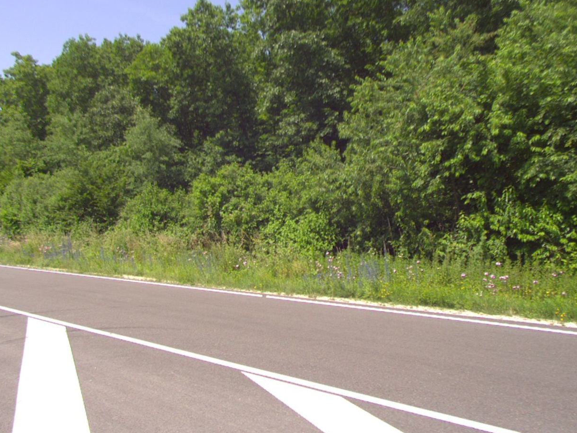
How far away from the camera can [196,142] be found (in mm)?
44741

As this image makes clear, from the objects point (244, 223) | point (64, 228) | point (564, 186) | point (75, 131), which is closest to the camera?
point (564, 186)

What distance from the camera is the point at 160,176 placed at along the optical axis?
2923cm

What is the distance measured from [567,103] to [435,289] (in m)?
5.36

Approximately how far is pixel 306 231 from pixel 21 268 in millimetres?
10985

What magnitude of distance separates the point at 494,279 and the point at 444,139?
528cm

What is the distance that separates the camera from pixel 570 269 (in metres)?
11.1

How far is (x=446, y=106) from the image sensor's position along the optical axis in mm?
12214

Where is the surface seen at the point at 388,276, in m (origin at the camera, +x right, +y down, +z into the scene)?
(2.17, 1.27, 10.60)

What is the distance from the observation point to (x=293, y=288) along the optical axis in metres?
10.6

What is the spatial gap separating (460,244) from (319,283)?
14.1ft

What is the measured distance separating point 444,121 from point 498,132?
2.54 metres

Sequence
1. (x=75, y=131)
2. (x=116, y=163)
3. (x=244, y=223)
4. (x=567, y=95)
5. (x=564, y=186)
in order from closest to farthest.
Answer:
(x=564, y=186) → (x=567, y=95) → (x=244, y=223) → (x=116, y=163) → (x=75, y=131)

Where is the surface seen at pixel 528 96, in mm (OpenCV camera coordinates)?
(5650, -2752, 11739)

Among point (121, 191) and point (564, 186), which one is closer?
point (564, 186)

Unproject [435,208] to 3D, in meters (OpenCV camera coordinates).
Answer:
(4.20, -0.21, 14.04)

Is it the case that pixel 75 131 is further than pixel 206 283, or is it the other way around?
pixel 75 131

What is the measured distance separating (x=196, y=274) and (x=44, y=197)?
16.7 m

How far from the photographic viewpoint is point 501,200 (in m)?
11.9

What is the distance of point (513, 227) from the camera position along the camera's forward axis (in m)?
11.9

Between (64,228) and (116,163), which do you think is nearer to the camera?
(64,228)

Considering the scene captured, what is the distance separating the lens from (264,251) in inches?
642

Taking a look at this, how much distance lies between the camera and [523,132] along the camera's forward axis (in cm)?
1150
